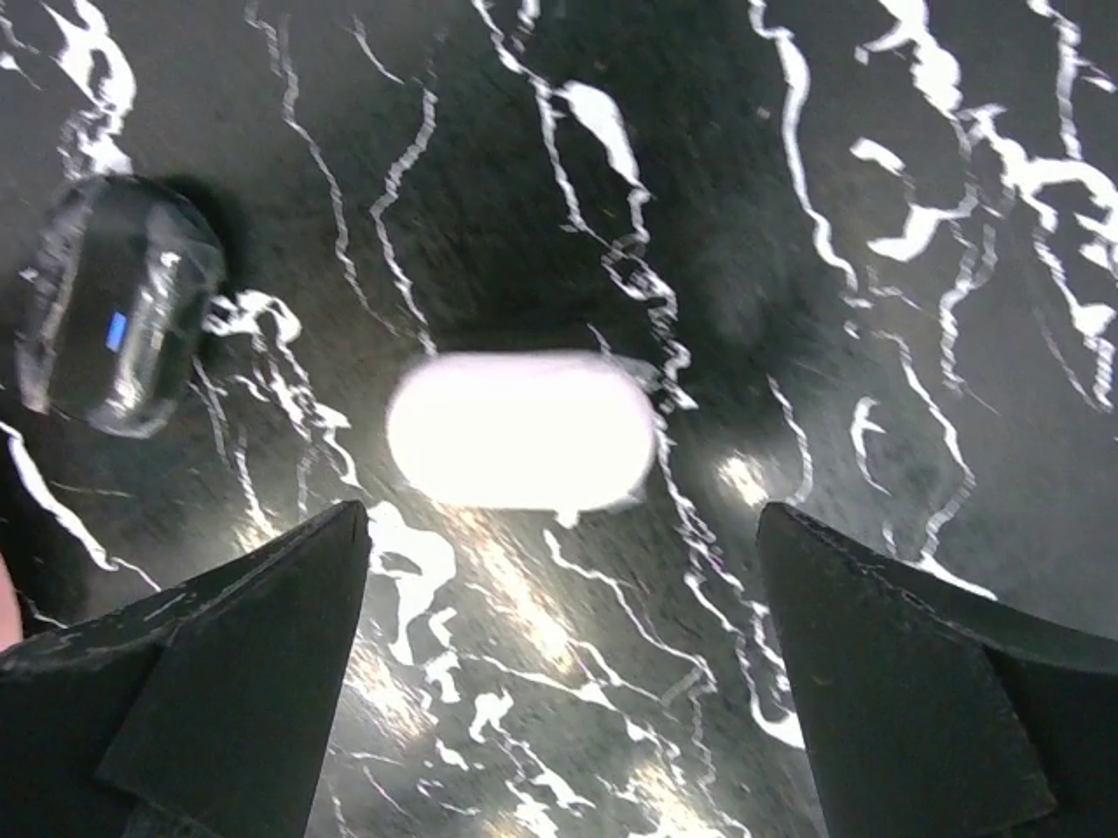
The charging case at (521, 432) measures 1.6 inches across.
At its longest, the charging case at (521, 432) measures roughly 2.7 inches.
